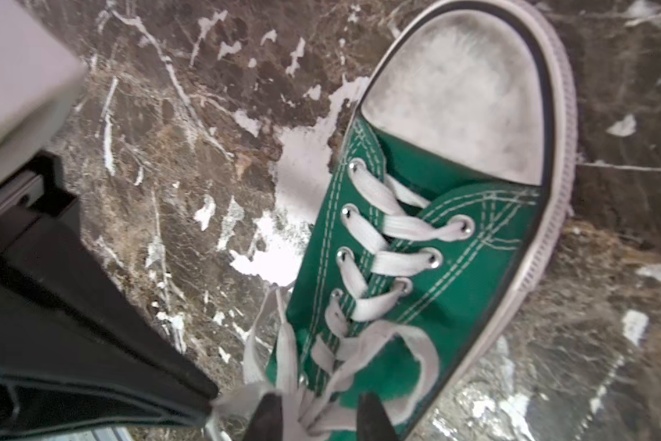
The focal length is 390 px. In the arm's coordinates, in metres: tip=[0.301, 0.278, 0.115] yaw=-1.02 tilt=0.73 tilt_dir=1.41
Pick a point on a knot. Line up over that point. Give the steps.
Knot: pixel (307, 412)
Where the gripper would land: (413, 329)
Error right in the image ≈ -0.033 m
Error up in the image ≈ -0.029 m
Image right, in the arm's axes = (cos(yaw), sin(yaw)) = (cos(-1.02), sin(-1.02)) = (0.523, -0.852)
Image up, in the arm's axes = (-sin(yaw), cos(yaw)) = (0.852, 0.523)
Move = error right · image right + error up · image up = -0.033 · (0.523, -0.852) + (-0.029) · (0.852, 0.523) = (-0.042, 0.013) m
Target = tip + move = (0.301, 0.278) + (-0.042, 0.013) = (0.259, 0.291) m
Length of the move = √((-0.042)² + 0.013²) = 0.044 m
Already lined up (within 0.02 m)? 0.044 ≥ 0.02, so no
